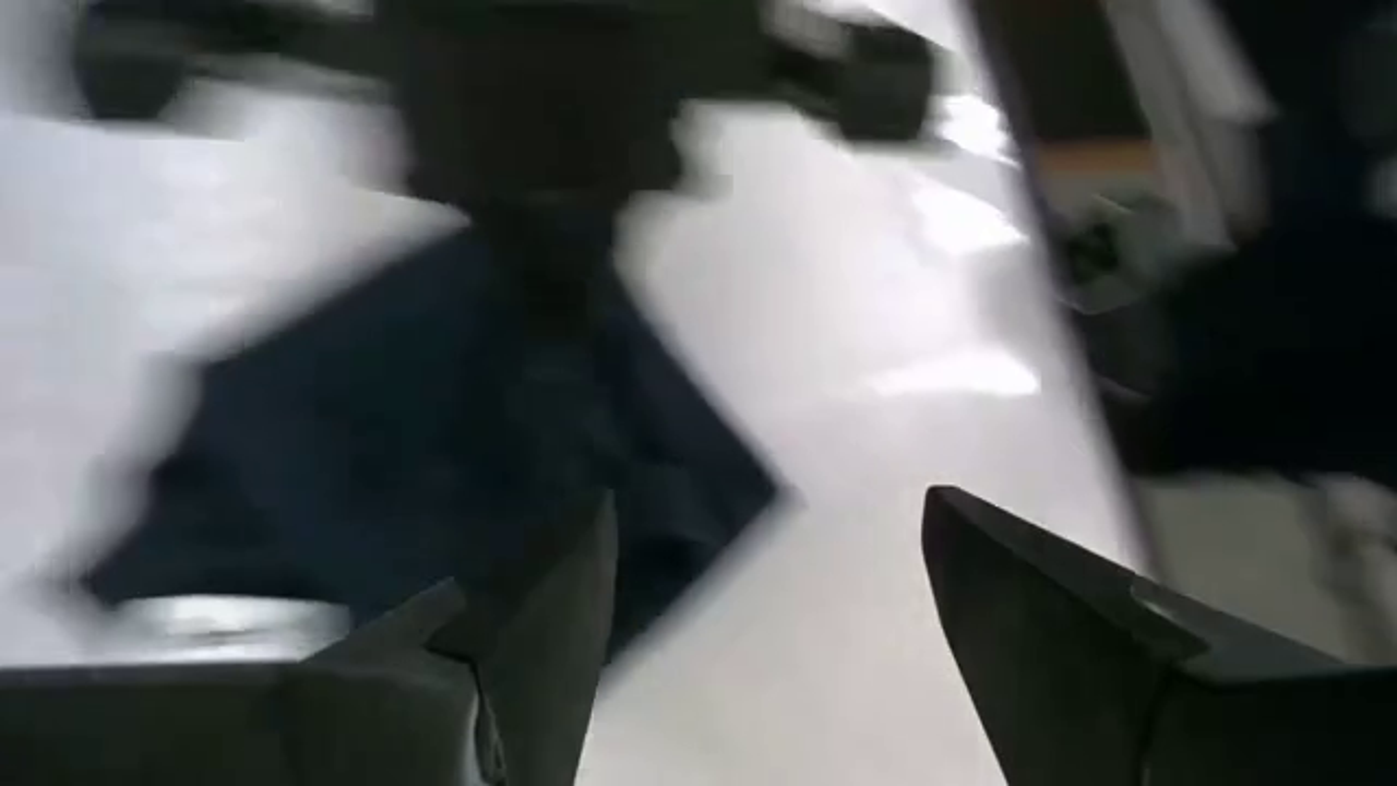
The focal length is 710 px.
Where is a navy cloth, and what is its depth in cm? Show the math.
Position in the image: (409, 429)
Opposite edges: (197, 408), (751, 455)
Size in the image = sqrt((751 - 197)^2 + (455 - 408)^2) = 556 px
Real size ≈ 20.0 cm
Depth = focal length * real size / size in the image = 710 * 20.0 / 556 = 25.5 cm
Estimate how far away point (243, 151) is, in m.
0.255
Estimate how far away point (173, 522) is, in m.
0.221
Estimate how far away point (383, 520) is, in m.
0.242
